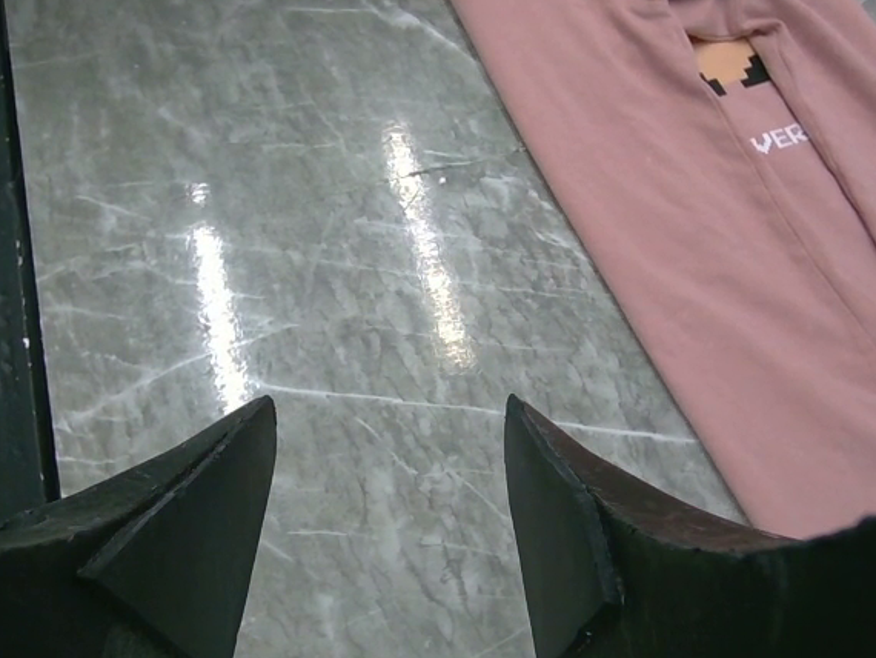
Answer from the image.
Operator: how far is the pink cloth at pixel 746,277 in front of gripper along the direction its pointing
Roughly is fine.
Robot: Close to 7 in.
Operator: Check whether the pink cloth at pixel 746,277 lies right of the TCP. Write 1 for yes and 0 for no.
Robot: 1
